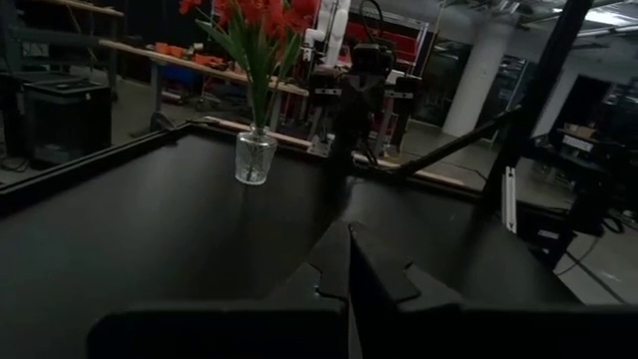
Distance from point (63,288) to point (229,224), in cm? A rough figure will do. ~19 cm
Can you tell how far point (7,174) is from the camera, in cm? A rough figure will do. ~195 cm
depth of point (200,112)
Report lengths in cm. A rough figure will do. ~389 cm
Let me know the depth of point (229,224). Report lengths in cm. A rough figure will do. ~44 cm
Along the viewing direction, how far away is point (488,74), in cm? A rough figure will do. ~482 cm
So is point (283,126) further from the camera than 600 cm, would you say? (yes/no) no
